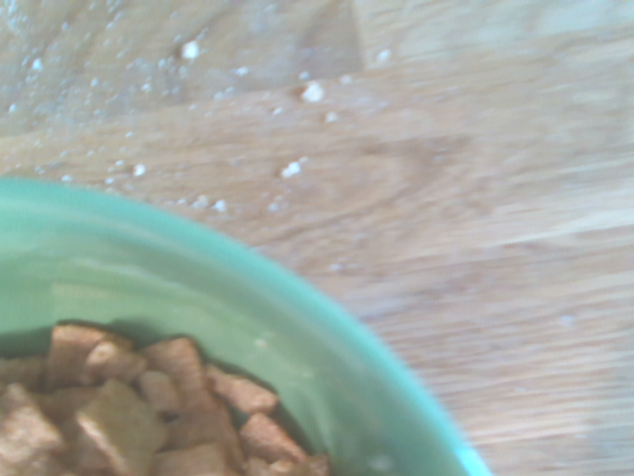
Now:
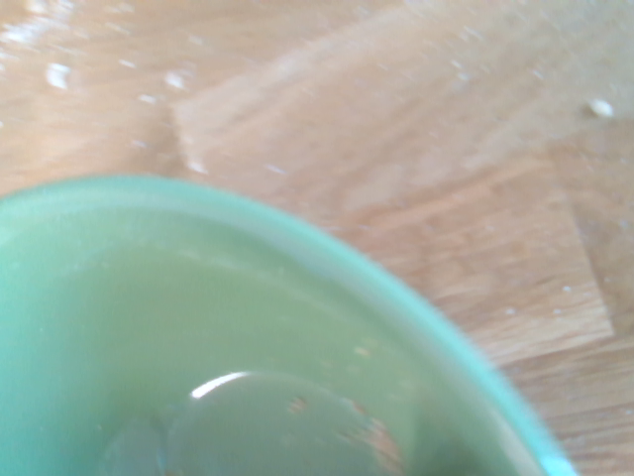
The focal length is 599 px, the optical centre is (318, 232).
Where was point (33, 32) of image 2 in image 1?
out of view
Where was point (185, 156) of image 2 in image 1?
out of view
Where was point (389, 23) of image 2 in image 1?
out of view
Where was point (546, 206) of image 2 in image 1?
out of view
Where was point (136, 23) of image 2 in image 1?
out of view
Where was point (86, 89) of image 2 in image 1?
out of view
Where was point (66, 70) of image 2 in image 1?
out of view
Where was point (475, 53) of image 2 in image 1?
out of view
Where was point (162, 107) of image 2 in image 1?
out of view
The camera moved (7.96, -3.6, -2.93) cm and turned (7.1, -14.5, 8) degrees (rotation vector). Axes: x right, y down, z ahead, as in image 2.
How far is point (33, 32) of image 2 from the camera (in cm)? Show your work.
Match in image 1: out of view, so can't triangulate
Depth by eye ≈ 20.4 cm
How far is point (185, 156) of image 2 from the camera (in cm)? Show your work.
Match in image 1: out of view, so can't triangulate
Depth by eye ≈ 18.3 cm
